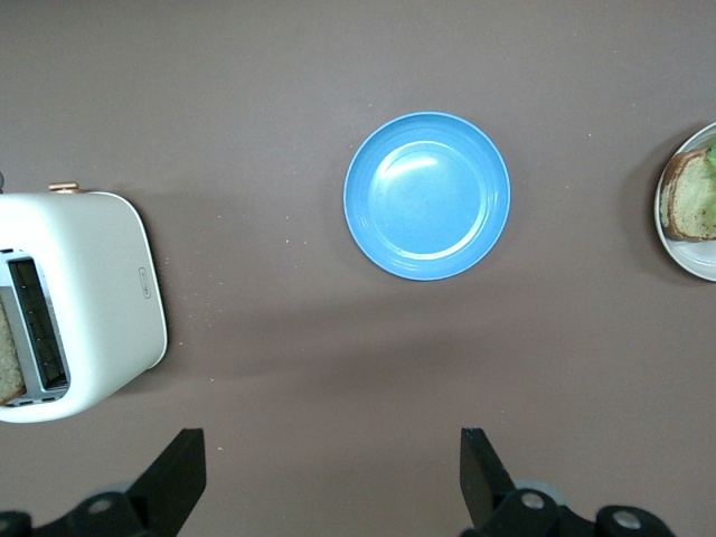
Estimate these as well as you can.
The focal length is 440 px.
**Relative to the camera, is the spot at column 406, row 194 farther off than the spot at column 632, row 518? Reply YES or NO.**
YES

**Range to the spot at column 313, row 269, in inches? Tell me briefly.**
That's 21.8 inches.

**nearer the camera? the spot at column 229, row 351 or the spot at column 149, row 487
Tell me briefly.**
I'd say the spot at column 149, row 487.

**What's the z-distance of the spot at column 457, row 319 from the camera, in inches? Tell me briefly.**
Depth: 22.1 inches.

